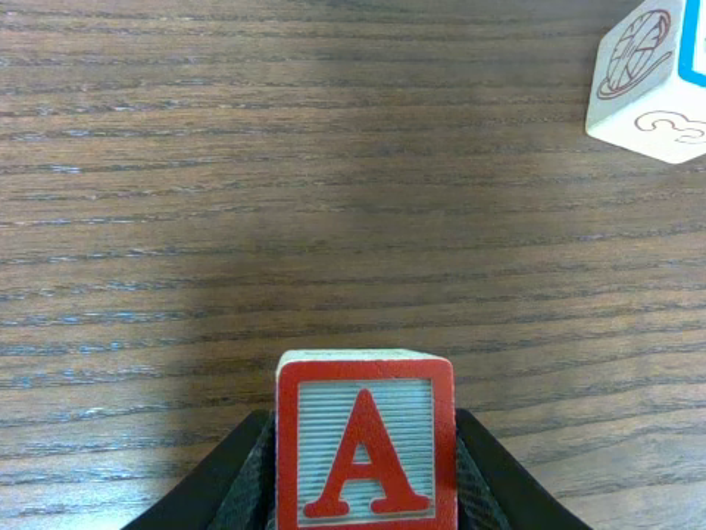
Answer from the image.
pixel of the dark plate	dark plate not visible
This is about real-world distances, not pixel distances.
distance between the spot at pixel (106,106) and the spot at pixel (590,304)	4.9 inches
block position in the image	(365,440)
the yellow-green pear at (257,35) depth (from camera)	not in this picture
